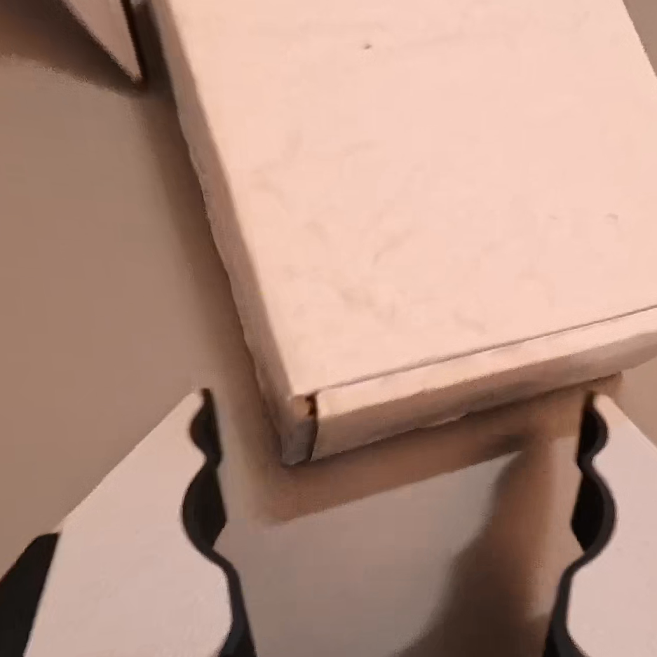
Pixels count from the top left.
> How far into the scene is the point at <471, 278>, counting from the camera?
11.6 centimeters
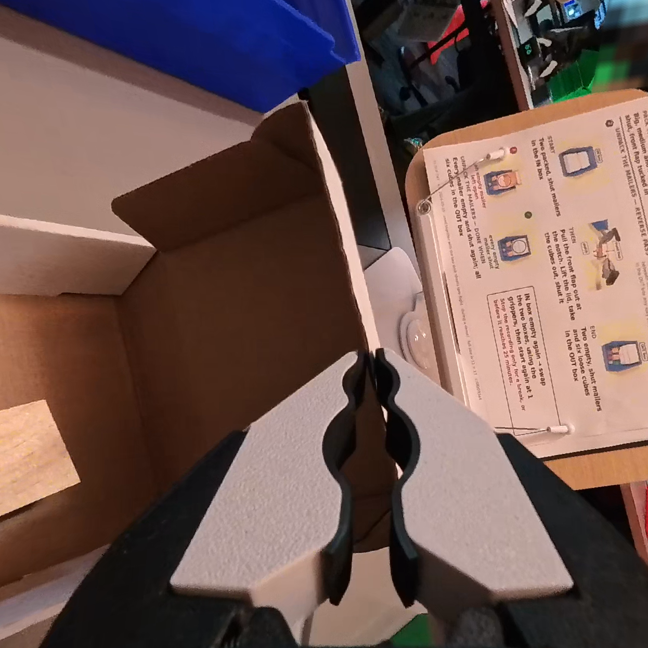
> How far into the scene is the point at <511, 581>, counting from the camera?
5.6 centimeters
